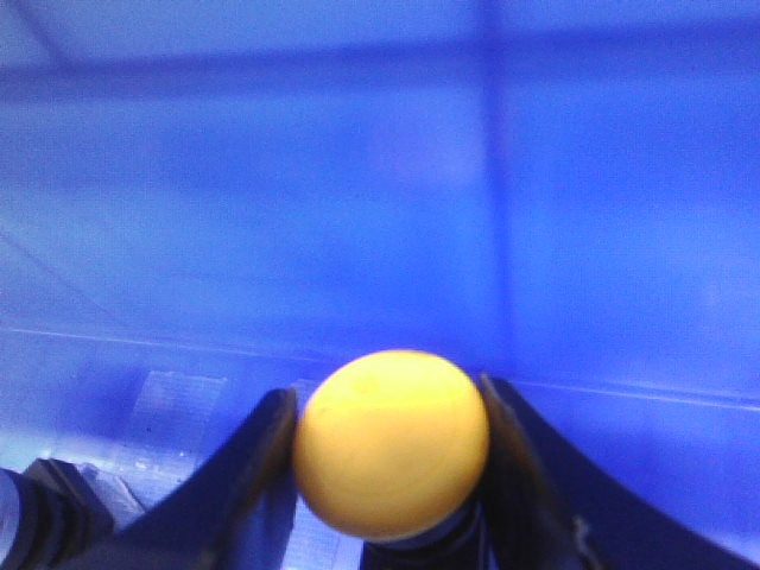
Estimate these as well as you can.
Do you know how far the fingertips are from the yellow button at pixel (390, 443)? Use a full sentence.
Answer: The yellow button at pixel (390, 443) sits 2.5 centimeters from the gripper's fingertips.
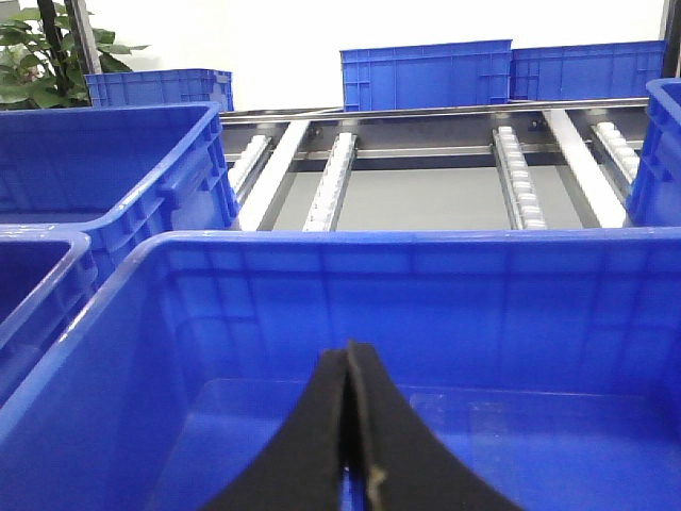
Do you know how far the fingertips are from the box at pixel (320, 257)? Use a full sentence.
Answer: The box at pixel (320, 257) sits 27.4 centimeters from the gripper's fingertips.
